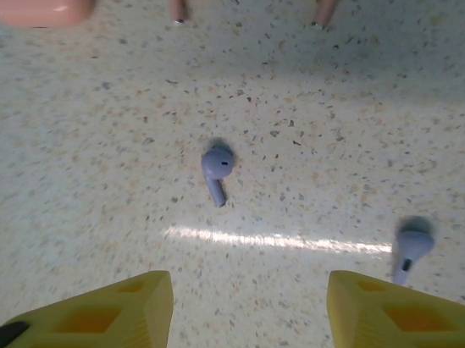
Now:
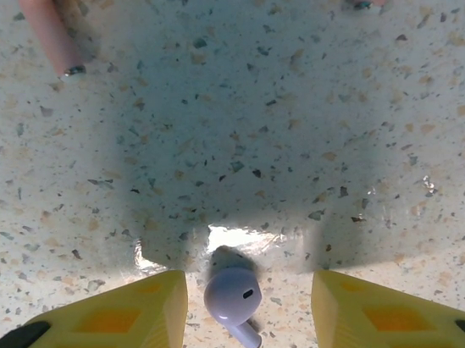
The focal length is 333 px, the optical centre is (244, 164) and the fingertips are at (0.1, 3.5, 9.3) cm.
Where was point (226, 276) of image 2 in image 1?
[216, 151]
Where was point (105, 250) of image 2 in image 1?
[160, 121]
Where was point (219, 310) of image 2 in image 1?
[208, 166]
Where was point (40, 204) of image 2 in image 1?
[138, 86]
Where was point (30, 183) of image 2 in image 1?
[138, 73]
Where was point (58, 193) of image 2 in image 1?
[149, 82]
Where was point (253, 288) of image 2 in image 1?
[228, 162]
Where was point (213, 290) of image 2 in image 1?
[206, 155]
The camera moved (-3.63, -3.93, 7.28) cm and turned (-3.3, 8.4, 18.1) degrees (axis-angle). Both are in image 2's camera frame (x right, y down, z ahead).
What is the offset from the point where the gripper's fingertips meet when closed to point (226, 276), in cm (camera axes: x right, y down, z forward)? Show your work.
In image 1: (216, 151)
Lens distortion: small
Corrected for the turn = (216, 151) rotated by (3.3, -8.4, -18.1) degrees = (161, 149)
Disparity in y = 149 - 276 = -127 px
Pixels from centre = 149 - 164 = -15 px
Depth = (focal length * move down - pixels from centre * move ahead) / disparity = (333 * (-3.93) - (-15) * 7.28) / (-127) = (-1308.69 - (-109.2)) / (-127) = -1199.49 / (-127) = 9.4 cm
Right of the camera = (x - centre x) * depth / focal length = (226 - 244) * 9.4 / 333 = -0.5 cm
Down from the camera = (y - centre y) * depth / focal length = (276 - 164) * 9.4 / 333 = 3.2 cm
Offset = (right, down, depth) - fingertips = (-0.5, 3.2, 9.4) - (0.1, 3.5, 9.3) = (-0.6, -0.3, 0.1) cm
Is that point where the fingertips would close? yes
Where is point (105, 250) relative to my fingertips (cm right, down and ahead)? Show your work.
In image 1: (160, 121)
Lens distortion: small
Corrected for the turn = (160, 121) rotated by (3.3, -8.4, -18.1) degrees = (93, 137)
Disparity in y = 137 - 250 = -113 px
Pixels from centre = 137 - 164 = -27 px
Depth = (focal length * move down - pixels from centre * move ahead) / disparity = (333 * (-3.93) - (-27) * 7.28) / (-113) = (-1308.69 - (-196.56)) / (-113) = -1112.13 / (-113) = 9.8 cm
Right of the camera = (x - centre x) * depth / focal length = (105 - 244) * 9.8 / 333 = -4.1 cm
Down from the camera = (y - centre y) * depth / focal length = (250 - 164) * 9.8 / 333 = 2.5 cm
Offset = (right, down, depth) - fingertips = (-4.1, 2.5, 9.8) - (0.1, 3.5, 9.3) = (-4.2, -1.0, 0.5) cm
Is that point where the fingertips would close? maybe
